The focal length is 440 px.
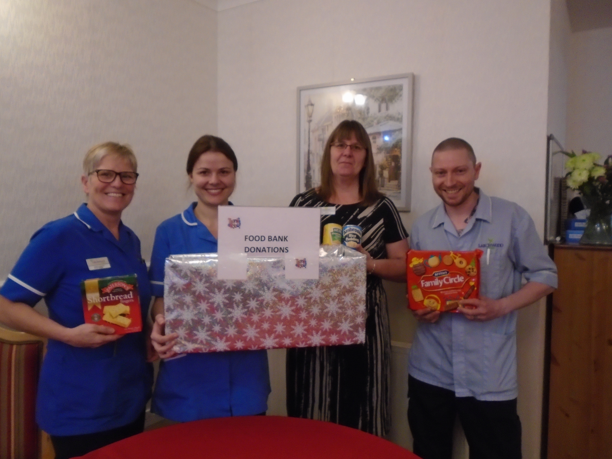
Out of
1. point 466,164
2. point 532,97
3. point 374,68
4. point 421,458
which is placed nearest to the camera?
point 421,458

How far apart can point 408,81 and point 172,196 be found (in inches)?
60.5

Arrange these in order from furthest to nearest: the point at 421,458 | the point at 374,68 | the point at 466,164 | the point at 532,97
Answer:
the point at 374,68 → the point at 532,97 → the point at 466,164 → the point at 421,458

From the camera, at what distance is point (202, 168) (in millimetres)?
1436

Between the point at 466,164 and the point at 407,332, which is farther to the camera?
the point at 407,332

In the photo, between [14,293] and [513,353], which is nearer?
[14,293]

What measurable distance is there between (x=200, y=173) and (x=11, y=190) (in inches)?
41.6

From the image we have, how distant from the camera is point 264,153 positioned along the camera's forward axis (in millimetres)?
2806

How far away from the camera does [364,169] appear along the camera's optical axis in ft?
6.00

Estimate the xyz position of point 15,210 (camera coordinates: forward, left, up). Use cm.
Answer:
(193, 129, 8)

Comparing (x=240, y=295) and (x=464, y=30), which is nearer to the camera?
(x=240, y=295)

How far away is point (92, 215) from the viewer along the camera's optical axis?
137 cm

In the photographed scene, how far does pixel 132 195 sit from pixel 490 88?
1699mm

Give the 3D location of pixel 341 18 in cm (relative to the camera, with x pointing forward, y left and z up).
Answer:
(249, -20, 120)

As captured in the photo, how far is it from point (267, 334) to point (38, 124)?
1564 millimetres

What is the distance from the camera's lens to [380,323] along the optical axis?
5.94 feet

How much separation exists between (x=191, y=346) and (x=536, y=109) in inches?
71.5

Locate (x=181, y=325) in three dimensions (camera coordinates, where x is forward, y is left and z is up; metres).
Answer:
(1.21, 0.34, -0.26)

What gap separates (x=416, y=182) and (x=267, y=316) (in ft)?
4.50

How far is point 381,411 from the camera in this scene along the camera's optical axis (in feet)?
6.01

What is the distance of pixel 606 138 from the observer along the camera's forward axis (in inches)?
116

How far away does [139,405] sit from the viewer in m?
1.39

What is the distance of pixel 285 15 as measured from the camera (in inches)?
106
